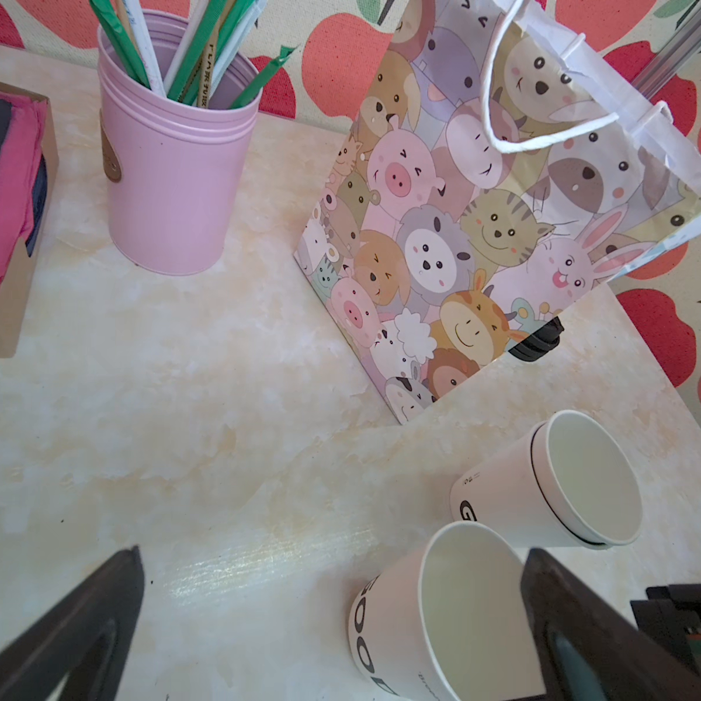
Say left or right: where is the animal-print gift bag at column 497, row 202 relative to the gripper in the picture?
Right.
Is the gripper's fingertip position past the animal-print gift bag at column 497, row 202 after moving 12 cm forward?
No.
